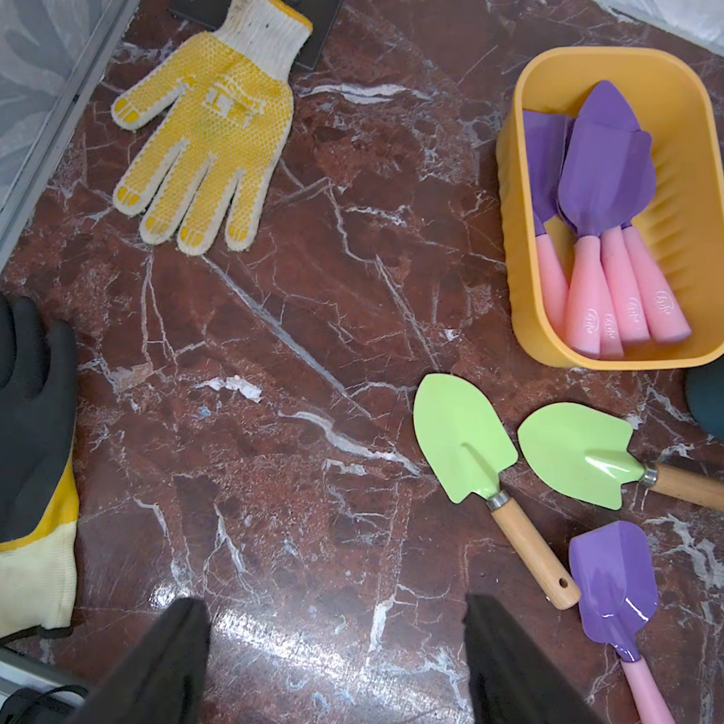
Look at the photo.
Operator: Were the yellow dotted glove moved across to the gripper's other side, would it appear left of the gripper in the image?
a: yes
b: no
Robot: b
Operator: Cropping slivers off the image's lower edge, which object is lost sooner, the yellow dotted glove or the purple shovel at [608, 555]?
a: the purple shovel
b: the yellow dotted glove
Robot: a
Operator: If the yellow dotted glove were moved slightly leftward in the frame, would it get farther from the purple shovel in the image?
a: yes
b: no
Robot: a
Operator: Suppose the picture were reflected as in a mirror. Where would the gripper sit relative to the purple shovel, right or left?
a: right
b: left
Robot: a
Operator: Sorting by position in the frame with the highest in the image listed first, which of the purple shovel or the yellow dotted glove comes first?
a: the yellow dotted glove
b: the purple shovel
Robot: a
